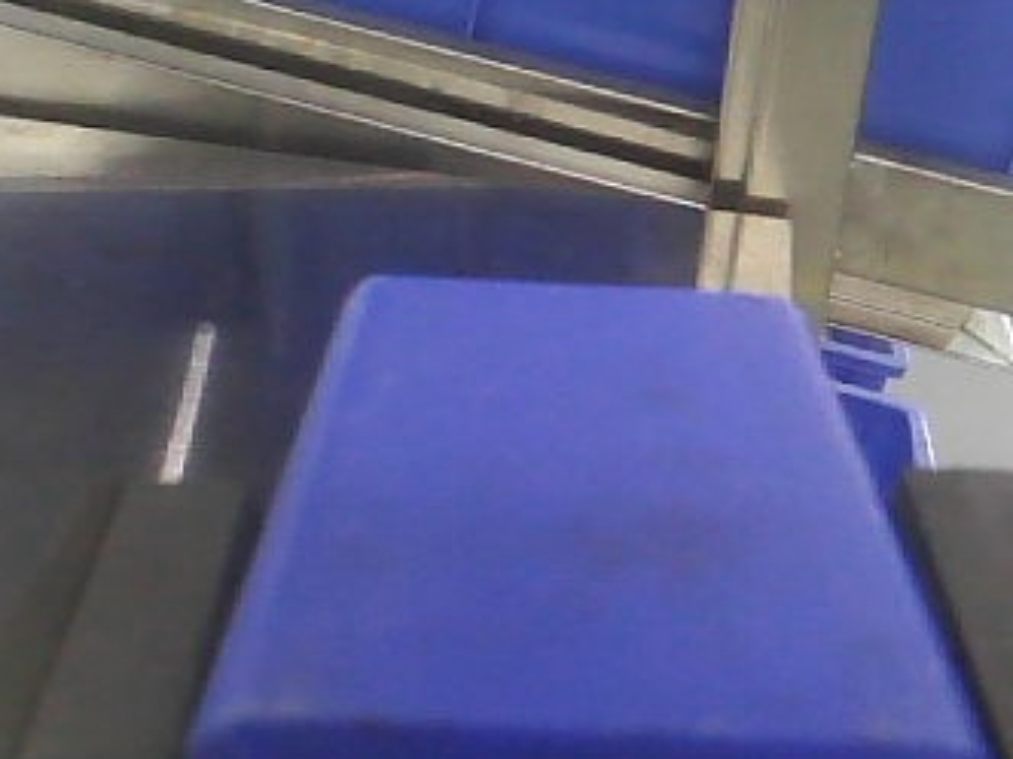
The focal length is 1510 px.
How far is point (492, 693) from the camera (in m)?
0.08
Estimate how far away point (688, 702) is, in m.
0.08
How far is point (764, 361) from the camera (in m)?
0.11
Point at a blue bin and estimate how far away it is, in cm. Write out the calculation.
Pixel: (584, 672)
Edges: (236, 612), (929, 612)
Apparent size = 929 - 236 = 693 px
Real size ≈ 3.8 cm
Depth = focal length · real size / apparent size = 1510 · 3.8 / 693 = 8.3 cm
